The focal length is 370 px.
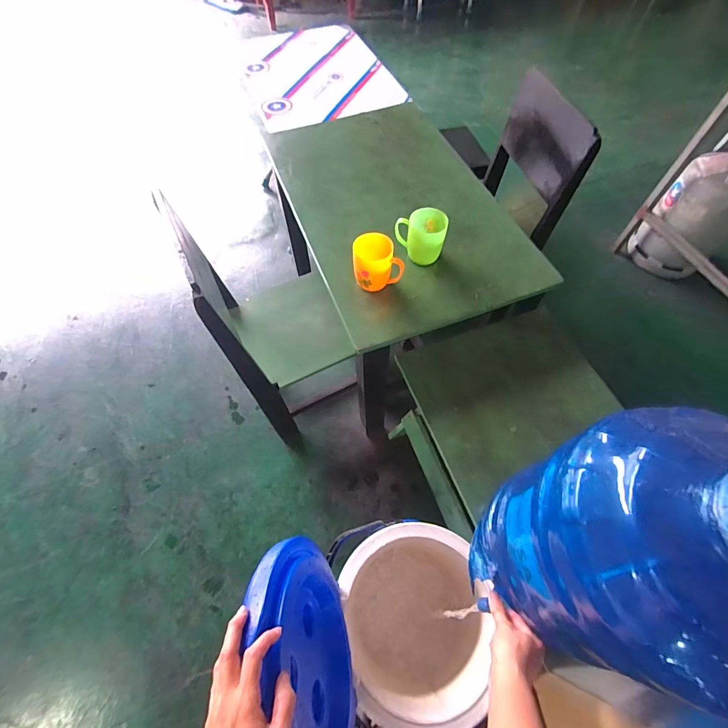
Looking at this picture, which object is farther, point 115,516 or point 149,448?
point 149,448

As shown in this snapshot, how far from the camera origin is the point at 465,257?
88.0 cm

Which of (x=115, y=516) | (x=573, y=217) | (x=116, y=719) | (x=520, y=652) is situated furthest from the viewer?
(x=573, y=217)

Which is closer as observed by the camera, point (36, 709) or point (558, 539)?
point (558, 539)

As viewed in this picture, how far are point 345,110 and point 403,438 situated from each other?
3.690ft

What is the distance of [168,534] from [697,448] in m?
1.274

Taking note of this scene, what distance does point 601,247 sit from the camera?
5.855 ft

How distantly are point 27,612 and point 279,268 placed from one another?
4.492 ft

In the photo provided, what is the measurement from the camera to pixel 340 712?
52.3 centimetres

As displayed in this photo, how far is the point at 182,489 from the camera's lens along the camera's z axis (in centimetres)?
120.9

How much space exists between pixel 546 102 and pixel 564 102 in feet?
0.237

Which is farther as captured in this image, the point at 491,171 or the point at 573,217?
the point at 573,217

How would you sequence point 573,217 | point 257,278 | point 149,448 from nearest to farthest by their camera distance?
point 149,448 → point 257,278 → point 573,217

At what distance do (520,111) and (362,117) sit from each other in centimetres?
45.0

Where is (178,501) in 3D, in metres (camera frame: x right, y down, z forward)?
(-0.593, 0.441, 1.193)

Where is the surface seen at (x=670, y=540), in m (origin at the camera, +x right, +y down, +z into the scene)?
(0.250, 0.144, 0.305)

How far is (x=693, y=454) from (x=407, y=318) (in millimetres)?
505

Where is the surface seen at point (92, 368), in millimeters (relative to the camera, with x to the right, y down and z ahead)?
(-1032, 17, 1423)

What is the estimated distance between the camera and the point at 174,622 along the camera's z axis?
1.043 m

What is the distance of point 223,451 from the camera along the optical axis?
1.264 meters

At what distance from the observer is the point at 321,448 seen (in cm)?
124.8

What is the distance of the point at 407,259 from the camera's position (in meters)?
0.863

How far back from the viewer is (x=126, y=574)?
3.535 feet
